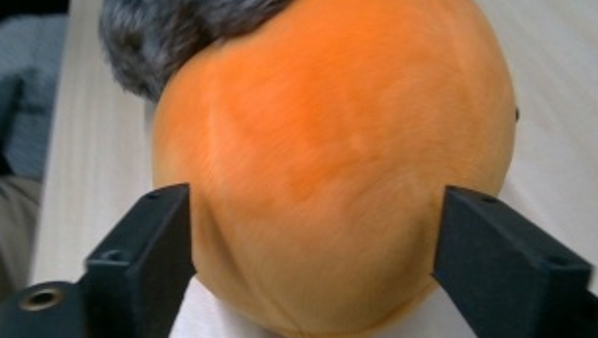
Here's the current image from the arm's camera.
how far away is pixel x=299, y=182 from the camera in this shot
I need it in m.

~0.110 meters

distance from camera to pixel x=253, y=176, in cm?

~11.1 centimeters

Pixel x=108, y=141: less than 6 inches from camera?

no

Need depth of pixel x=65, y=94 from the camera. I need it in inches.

~10.1 inches

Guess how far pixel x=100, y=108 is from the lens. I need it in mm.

~247 millimeters

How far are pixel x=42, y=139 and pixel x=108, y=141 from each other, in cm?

~110.1 centimeters

